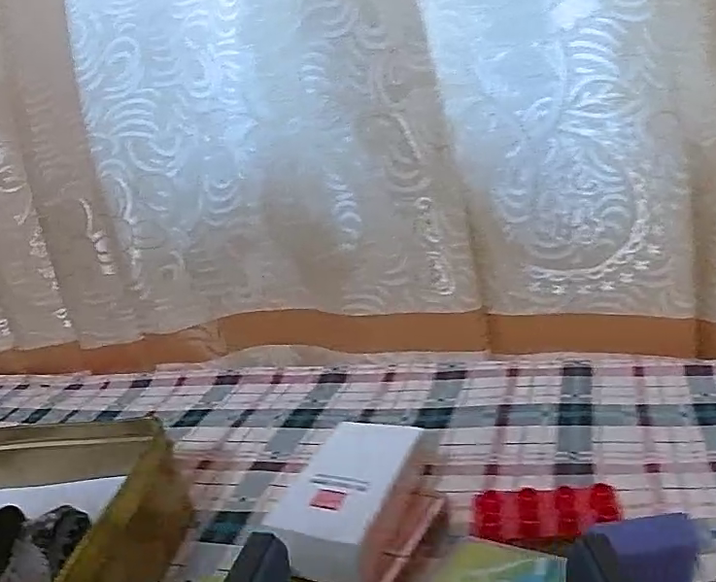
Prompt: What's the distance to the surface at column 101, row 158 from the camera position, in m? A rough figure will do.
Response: 0.43 metres.

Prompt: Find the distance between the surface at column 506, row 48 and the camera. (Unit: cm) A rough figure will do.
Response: 34 centimetres.

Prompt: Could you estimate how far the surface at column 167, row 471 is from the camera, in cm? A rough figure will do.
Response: 27 centimetres.

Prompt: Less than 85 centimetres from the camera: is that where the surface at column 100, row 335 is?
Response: Yes.

